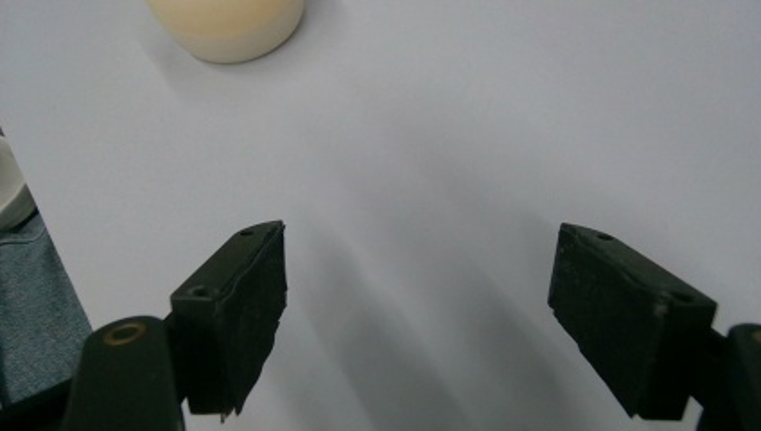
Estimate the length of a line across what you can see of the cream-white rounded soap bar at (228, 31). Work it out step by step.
Real size ≈ 5.0 cm
Edge pixels: (169, 31), (293, 31)
Apparent size = 293 - 169 = 124 px
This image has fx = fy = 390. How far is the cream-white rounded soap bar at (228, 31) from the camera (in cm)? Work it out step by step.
Depth = focal length × real size / apparent size = 390 × 5.0 / 124 = 15.7 cm
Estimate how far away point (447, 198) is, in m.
0.135
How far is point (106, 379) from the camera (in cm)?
5.2
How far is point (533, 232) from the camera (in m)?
0.127
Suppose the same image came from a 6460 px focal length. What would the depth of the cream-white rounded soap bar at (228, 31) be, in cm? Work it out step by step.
Depth = focal length × real size / apparent size = 6460 × 5.0 / 124 = 260.5 cm
